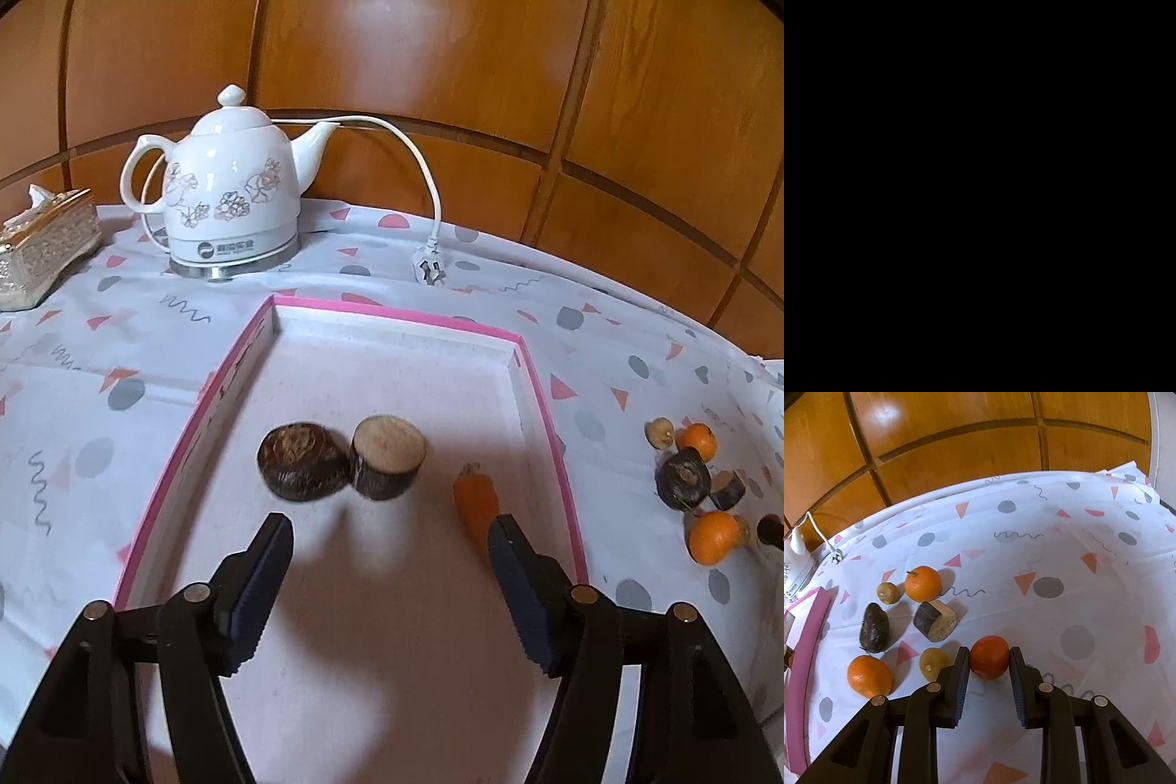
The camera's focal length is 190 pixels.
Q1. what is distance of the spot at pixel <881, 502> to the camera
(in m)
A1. 0.385 m

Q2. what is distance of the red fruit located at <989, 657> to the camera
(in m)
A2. 0.110 m

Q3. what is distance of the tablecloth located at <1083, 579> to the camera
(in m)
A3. 0.171 m

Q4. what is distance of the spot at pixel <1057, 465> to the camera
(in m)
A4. 0.351 m

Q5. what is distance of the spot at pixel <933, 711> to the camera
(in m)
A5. 0.064 m

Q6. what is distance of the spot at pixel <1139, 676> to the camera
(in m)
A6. 0.092 m

